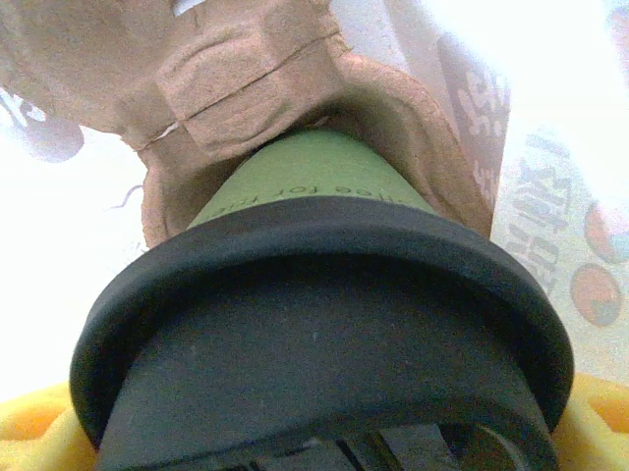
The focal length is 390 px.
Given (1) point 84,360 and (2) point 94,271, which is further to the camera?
(2) point 94,271

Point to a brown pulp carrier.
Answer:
(246, 69)

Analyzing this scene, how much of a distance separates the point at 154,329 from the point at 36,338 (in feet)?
0.64

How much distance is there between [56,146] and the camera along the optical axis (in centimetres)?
16.3

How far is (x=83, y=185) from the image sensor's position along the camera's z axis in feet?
0.56

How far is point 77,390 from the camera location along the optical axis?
0.206 feet

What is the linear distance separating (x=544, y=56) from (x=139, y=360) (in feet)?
0.54

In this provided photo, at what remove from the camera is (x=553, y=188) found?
0.529ft

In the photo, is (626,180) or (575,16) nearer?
(575,16)

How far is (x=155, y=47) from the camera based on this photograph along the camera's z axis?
0.13m

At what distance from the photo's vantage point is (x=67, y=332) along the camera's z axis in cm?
20.4

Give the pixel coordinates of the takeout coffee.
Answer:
(305, 177)

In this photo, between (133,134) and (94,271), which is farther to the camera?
(94,271)

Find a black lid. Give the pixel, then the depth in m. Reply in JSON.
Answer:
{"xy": [324, 324], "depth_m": 0.048}

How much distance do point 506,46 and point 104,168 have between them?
167 mm

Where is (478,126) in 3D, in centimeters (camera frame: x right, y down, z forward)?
(6.5, -4.5, 15.2)

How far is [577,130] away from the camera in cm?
15.1

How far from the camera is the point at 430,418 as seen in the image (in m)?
0.05

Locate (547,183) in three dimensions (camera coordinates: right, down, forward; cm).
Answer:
(9.7, -2.3, 16.1)

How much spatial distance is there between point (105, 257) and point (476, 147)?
173 millimetres
